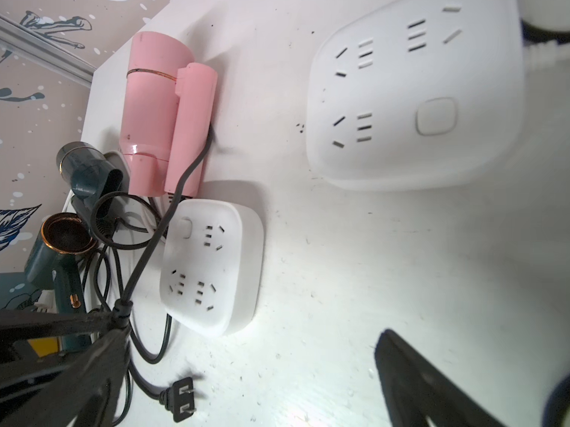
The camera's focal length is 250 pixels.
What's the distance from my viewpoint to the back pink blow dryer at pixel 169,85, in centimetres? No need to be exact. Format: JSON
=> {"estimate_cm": 27}
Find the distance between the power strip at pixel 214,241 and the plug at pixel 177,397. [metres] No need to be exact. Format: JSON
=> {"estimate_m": 0.13}
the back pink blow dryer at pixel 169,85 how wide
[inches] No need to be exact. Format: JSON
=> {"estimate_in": 4}
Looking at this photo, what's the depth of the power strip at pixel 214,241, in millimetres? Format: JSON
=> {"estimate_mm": 202}
